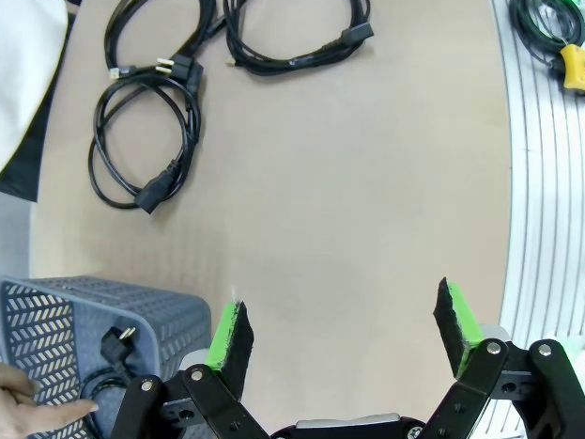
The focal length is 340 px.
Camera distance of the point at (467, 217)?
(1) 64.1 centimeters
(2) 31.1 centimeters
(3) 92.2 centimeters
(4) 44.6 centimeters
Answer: (2)
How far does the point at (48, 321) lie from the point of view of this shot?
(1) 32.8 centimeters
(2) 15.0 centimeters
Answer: (1)
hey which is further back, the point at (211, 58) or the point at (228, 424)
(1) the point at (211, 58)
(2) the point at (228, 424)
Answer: (1)
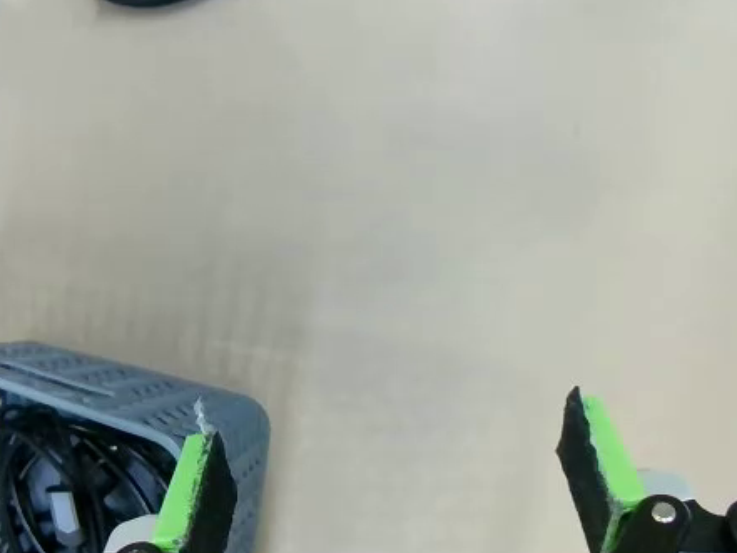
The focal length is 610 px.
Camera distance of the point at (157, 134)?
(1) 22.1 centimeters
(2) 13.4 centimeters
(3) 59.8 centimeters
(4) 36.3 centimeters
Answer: (4)
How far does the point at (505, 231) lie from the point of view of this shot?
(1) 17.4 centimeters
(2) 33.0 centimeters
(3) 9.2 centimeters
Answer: (2)
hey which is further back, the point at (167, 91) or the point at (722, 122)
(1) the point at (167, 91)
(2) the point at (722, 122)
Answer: (1)
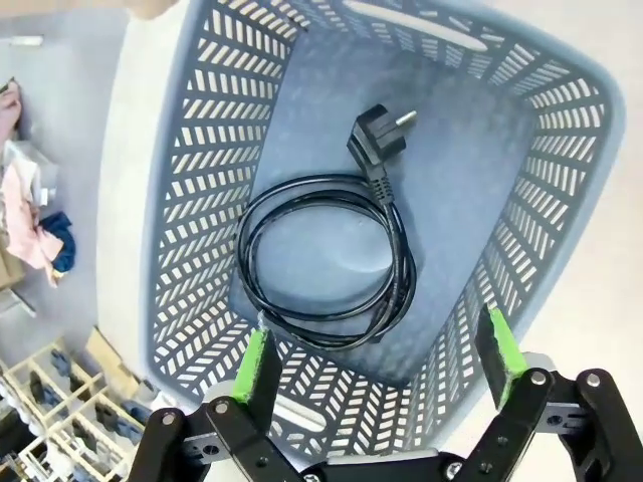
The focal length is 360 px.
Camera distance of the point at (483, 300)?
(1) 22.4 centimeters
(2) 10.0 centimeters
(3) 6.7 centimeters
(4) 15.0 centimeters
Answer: (1)
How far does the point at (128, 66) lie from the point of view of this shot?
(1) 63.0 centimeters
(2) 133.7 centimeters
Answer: (2)
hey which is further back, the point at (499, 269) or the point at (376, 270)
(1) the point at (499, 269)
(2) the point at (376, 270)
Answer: (2)
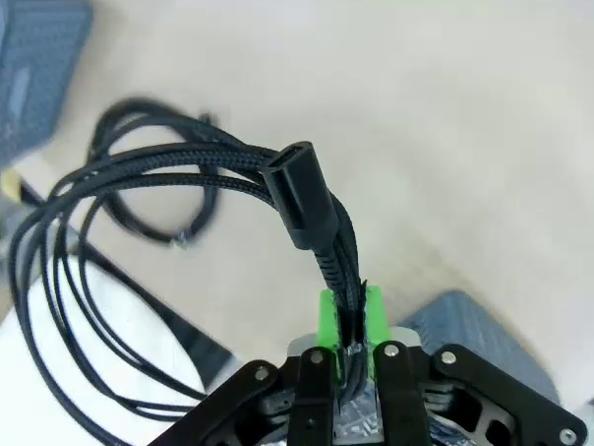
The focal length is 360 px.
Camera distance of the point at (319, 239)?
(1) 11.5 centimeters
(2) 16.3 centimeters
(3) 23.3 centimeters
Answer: (1)
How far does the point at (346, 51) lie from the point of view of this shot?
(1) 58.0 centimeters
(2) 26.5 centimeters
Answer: (2)
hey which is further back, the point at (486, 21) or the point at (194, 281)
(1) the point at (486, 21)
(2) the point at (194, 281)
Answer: (2)
